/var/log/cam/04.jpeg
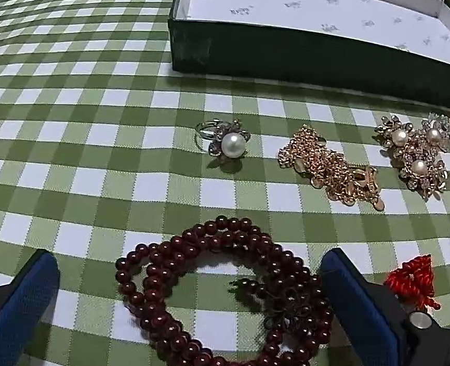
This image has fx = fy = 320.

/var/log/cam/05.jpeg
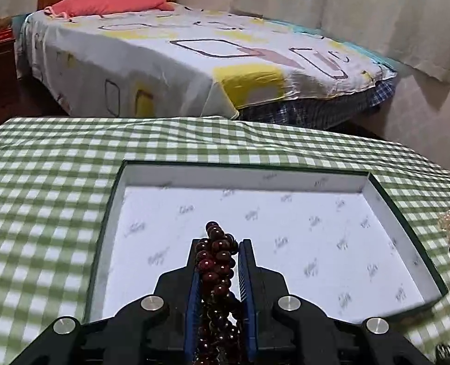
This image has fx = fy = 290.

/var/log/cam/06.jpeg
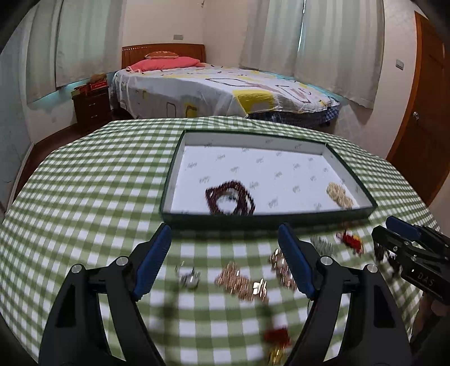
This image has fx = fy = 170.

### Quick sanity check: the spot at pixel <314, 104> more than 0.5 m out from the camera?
Yes.

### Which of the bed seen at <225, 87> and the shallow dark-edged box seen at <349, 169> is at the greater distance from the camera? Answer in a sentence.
The bed, it's more distant.

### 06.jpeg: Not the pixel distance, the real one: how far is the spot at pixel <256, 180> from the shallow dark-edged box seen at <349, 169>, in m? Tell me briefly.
Looks like 0.200 m.

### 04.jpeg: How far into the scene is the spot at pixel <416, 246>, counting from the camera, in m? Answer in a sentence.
It's roughly 0.128 m from the lens.

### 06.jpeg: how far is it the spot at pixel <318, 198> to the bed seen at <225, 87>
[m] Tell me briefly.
approx 0.513 m

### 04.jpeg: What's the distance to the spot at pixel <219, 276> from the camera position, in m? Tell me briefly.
Looks like 0.115 m.

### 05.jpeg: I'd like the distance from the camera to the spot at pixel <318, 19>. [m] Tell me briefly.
1.602 m from the camera.

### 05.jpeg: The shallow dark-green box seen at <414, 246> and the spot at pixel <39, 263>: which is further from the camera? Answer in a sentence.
The shallow dark-green box seen at <414, 246> is deeper.

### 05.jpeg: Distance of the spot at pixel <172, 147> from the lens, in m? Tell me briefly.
Maybe 0.402 m.

